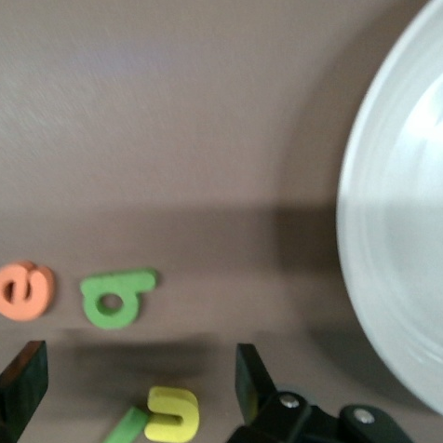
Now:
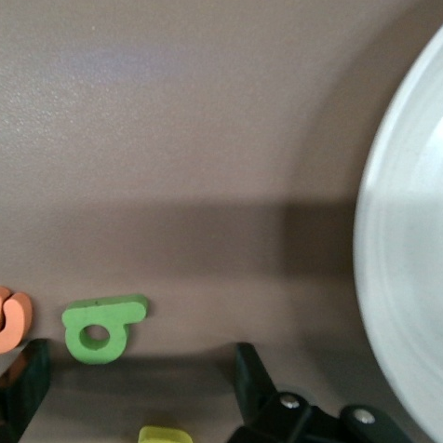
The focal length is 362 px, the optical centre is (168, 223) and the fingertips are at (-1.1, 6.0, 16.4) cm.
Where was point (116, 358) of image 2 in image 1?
[130, 323]
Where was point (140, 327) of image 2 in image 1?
[150, 296]
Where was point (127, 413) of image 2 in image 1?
[138, 376]
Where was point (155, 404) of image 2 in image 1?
[164, 368]
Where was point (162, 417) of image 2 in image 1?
[170, 378]
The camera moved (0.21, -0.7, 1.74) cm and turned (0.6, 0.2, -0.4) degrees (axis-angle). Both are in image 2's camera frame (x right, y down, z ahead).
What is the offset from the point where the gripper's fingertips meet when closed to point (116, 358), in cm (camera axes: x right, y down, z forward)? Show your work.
Match in image 1: (130, 323)
Lens distortion: small
Corrected for the turn = (130, 323) rotated by (-0.6, -0.2, 0.4) degrees = (128, 327)
Disparity in y = 327 - 358 = -31 px
Pixels from centre = 327 - 223 = 104 px
Depth = (focal length × move down - pixels from centre × move ahead) / disparity = (362 × (-0.7) - 104 × 1.74) / (-31) = (-253.4 - 180.96) / (-31) = -434.36 / (-31) = 14.0 cm
Right of the camera = (x - centre x) × depth / focal length = (116 - 168) × 14.0 / 362 = -2.0 cm
Down from the camera = (y - centre y) × depth / focal length = (358 - 223) × 14.0 / 362 = 5.2 cm
Offset = (right, down, depth) - fingertips = (-2.0, 5.2, 14.0) - (-1.1, 6.0, 16.4) = (-0.9, -0.8, -2.4) cm
Between the fingers? yes
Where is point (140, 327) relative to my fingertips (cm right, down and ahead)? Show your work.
Match in image 1: (150, 296)
Lens distortion: small
Corrected for the turn = (150, 296) rotated by (-0.6, -0.2, 0.4) degrees = (148, 300)
Disparity in y = 300 - 327 = -27 px
Pixels from centre = 300 - 223 = 77 px
Depth = (focal length × move down - pixels from centre × move ahead) / disparity = (362 × (-0.7) - 77 × 1.74) / (-27) = (-253.4 - 133.98) / (-27) = -387.38 / (-27) = 14.3 cm
Right of the camera = (x - centre x) × depth / focal length = (140 - 168) × 14.3 / 362 = -1.1 cm
Down from the camera = (y - centre y) × depth / focal length = (327 - 223) × 14.3 / 362 = 4.1 cm
Offset = (right, down, depth) - fingertips = (-1.1, 4.1, 14.3) - (-1.1, 6.0, 16.4) = (0.0, -1.9, -2.1) cm
Between the fingers? no
